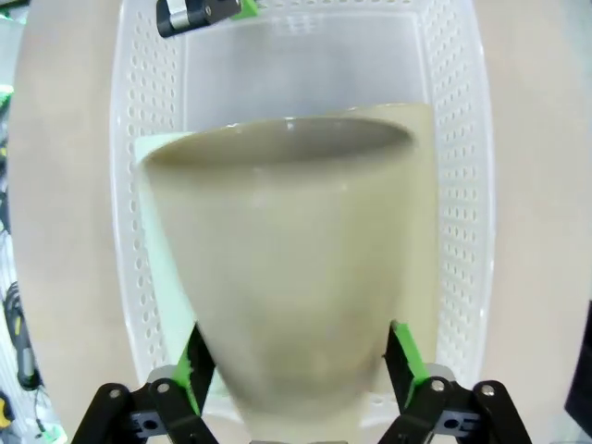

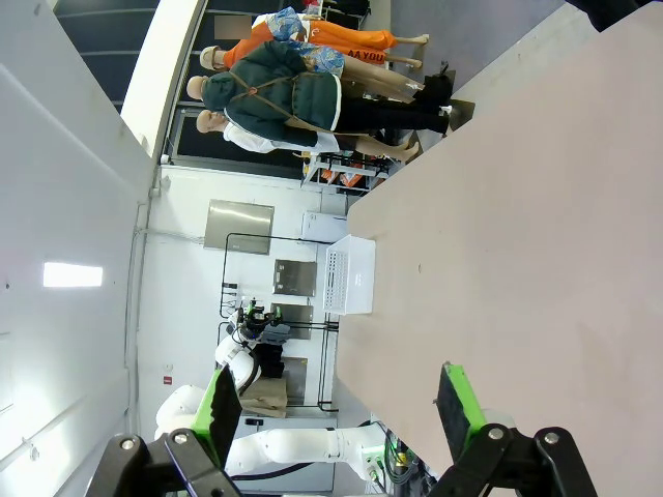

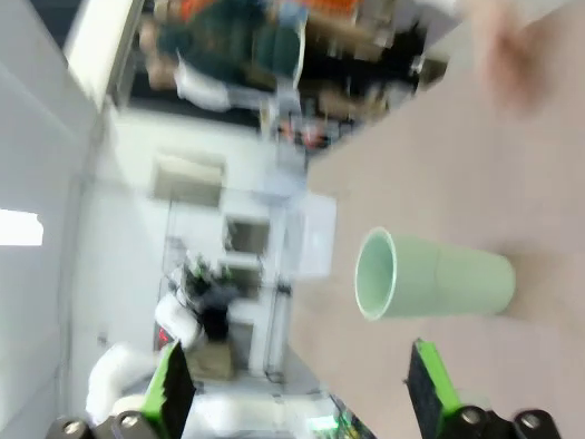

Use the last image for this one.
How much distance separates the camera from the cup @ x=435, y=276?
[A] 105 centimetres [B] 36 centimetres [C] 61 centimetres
B

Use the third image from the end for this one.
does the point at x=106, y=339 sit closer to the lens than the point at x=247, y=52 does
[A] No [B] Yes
A

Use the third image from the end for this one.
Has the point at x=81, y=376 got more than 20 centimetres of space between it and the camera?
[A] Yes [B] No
A

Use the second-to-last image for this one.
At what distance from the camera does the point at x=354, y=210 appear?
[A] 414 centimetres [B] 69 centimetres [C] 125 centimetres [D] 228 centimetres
C

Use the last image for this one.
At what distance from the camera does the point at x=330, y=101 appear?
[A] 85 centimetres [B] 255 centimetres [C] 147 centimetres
B

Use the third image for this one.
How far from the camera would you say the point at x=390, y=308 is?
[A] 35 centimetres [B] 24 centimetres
A

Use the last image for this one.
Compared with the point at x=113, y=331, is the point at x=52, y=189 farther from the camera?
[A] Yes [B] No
B

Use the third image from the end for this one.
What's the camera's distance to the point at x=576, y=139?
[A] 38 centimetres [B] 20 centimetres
B

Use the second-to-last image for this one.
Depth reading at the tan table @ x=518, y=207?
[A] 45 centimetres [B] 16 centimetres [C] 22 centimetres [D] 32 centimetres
A

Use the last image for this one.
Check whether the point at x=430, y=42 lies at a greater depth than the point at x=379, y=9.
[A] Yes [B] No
B

